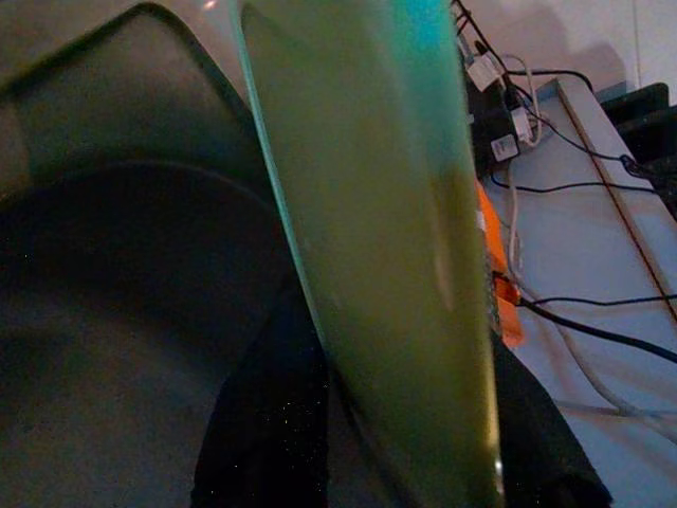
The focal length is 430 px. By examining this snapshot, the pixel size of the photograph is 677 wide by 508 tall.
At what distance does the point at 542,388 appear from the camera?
7.5 centimetres

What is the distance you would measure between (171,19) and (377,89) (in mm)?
148

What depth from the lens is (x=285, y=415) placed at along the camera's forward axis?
0.203 ft

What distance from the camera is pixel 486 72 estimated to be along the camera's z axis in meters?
0.646

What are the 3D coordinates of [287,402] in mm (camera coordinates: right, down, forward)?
(-7, 22, 63)

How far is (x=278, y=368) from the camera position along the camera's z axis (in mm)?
65

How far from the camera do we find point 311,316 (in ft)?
0.233

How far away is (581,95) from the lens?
0.702m

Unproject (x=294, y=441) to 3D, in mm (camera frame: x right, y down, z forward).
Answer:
(-6, 27, 60)

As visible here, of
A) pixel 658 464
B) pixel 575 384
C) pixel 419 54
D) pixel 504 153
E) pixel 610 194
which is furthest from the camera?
pixel 504 153

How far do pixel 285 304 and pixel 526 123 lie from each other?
0.671m

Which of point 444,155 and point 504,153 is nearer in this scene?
point 444,155

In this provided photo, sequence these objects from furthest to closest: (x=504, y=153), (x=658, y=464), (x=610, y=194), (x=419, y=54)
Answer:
(x=504, y=153)
(x=610, y=194)
(x=658, y=464)
(x=419, y=54)

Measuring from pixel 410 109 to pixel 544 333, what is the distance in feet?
1.524

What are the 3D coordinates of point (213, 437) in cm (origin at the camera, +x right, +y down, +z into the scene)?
(-1.8, 2.7, 6.2)

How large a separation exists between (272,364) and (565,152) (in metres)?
0.700

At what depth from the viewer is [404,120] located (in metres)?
0.063

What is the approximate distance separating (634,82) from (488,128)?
34.5 centimetres

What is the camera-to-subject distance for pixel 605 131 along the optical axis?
0.616 meters

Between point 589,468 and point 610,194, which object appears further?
point 610,194

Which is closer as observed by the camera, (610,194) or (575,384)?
(575,384)

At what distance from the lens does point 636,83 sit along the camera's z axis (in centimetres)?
74.9

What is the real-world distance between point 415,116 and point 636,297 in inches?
18.63
